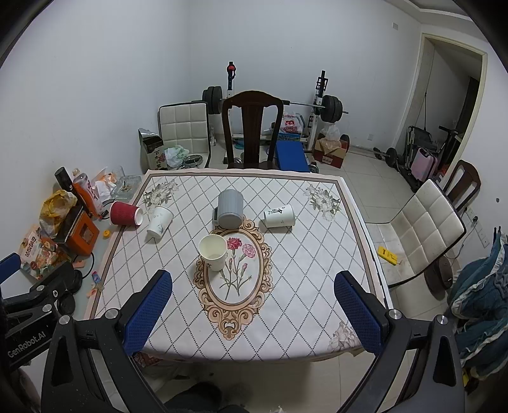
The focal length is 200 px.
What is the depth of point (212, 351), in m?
0.37
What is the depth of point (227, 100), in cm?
111.3
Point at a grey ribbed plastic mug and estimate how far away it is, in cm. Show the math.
Location: (230, 208)
Endpoints: (228, 188), (228, 229)
Size in the image = 229 - 188 = 41 px
Physical size: about 12.5 cm
Distance from the camera = focal length * physical size / size in the image = 200 * 12.5 / 41 = 61.0 cm
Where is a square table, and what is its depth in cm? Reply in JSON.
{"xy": [317, 286], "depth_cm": 49.4}
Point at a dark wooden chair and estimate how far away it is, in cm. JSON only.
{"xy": [252, 126], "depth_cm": 124.0}
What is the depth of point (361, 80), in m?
1.70
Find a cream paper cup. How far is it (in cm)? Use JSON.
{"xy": [213, 256], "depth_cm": 48.0}
